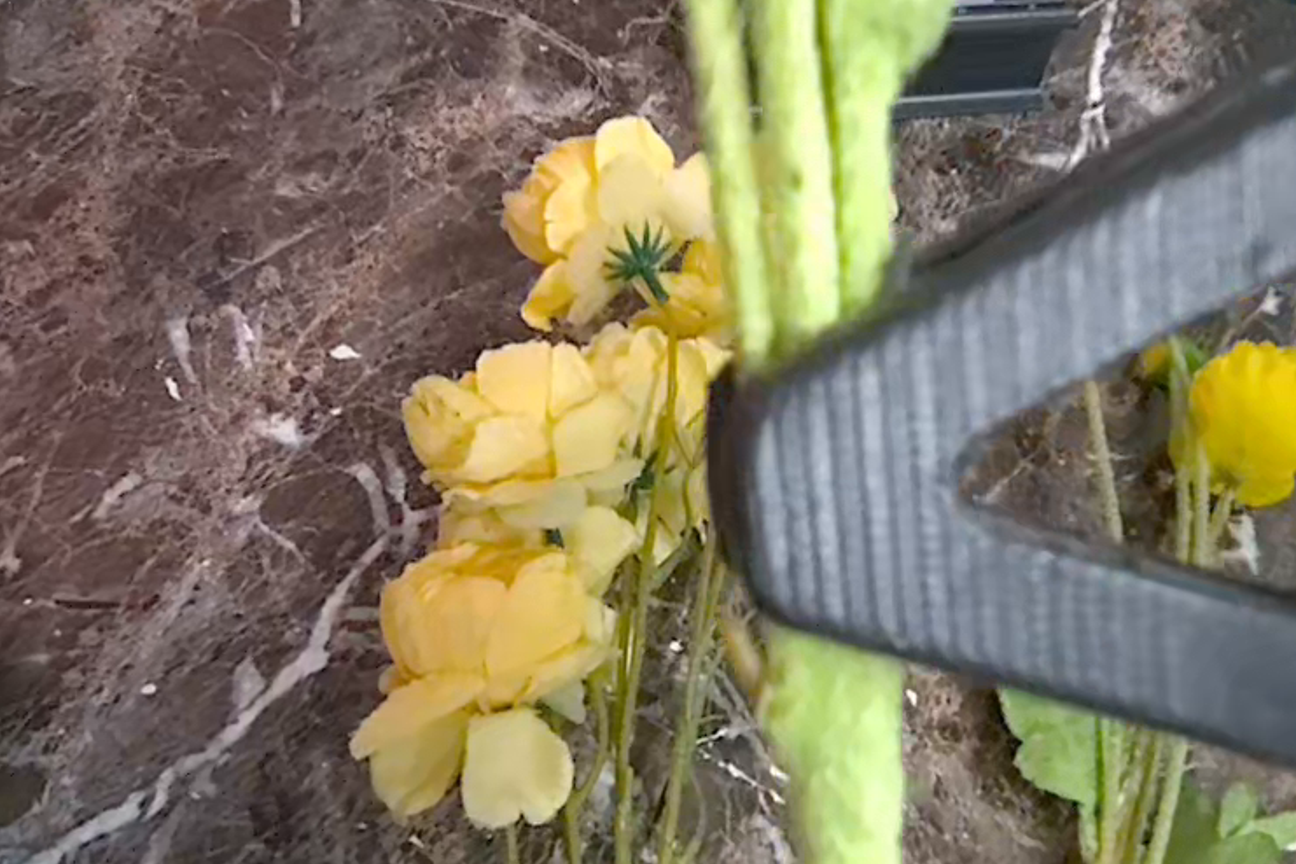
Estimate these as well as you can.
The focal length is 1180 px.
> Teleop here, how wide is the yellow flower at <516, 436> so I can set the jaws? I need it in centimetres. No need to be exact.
5
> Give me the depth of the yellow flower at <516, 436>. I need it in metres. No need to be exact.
0.29
